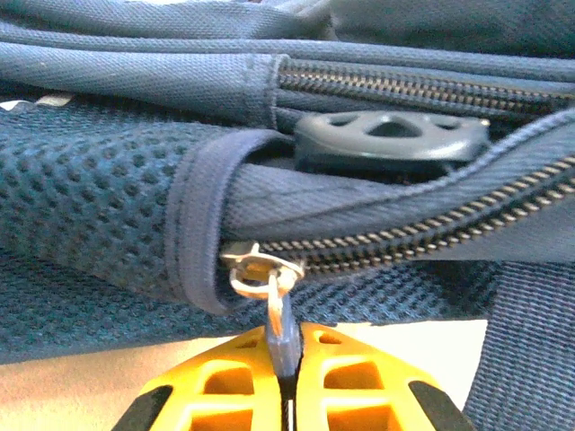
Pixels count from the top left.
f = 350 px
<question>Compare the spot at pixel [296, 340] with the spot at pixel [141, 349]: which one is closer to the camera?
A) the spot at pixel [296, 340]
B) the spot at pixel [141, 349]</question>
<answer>A) the spot at pixel [296, 340]</answer>
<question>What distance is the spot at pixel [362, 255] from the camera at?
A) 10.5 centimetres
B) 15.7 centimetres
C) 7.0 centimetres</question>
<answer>C) 7.0 centimetres</answer>
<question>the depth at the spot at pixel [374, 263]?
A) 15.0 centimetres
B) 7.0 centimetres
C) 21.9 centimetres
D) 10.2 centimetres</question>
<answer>B) 7.0 centimetres</answer>
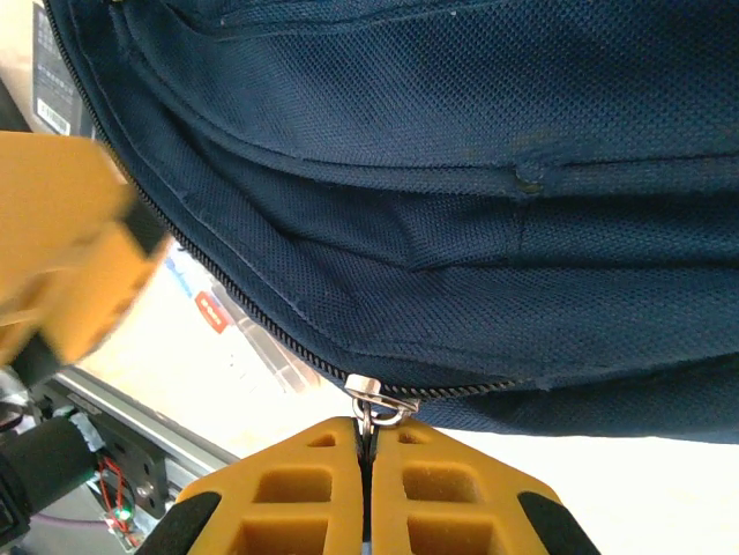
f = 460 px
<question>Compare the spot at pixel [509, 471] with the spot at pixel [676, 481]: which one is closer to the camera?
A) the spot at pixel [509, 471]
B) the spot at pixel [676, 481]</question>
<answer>A) the spot at pixel [509, 471]</answer>
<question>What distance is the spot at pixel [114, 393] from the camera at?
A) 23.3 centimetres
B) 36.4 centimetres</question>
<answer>B) 36.4 centimetres</answer>
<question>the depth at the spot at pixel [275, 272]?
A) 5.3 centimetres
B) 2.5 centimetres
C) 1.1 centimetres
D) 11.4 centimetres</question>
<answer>D) 11.4 centimetres</answer>
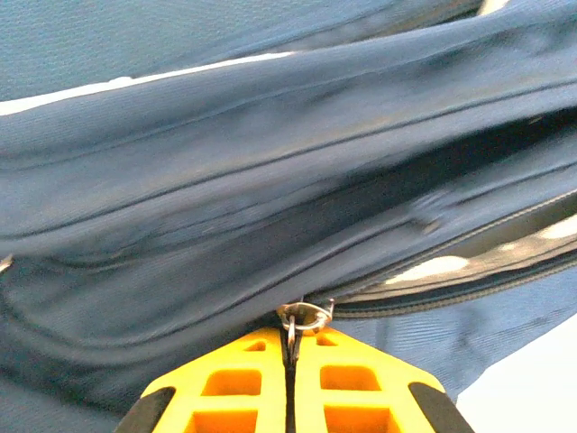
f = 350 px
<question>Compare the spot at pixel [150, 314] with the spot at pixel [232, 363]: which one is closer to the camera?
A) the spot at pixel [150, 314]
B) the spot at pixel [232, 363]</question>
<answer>B) the spot at pixel [232, 363]</answer>
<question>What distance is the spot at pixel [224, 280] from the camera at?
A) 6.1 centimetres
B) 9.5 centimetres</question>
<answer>B) 9.5 centimetres</answer>
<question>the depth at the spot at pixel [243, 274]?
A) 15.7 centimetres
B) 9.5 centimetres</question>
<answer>B) 9.5 centimetres</answer>
